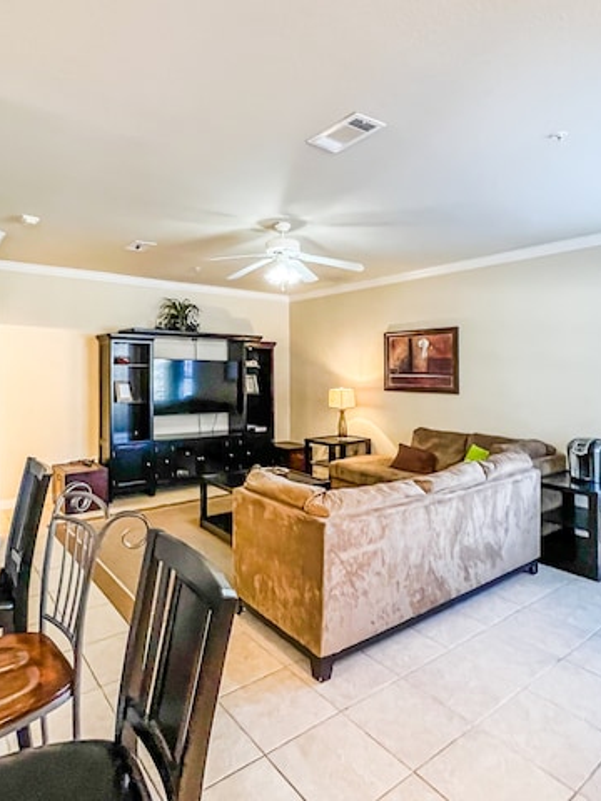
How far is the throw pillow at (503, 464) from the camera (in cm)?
374.0
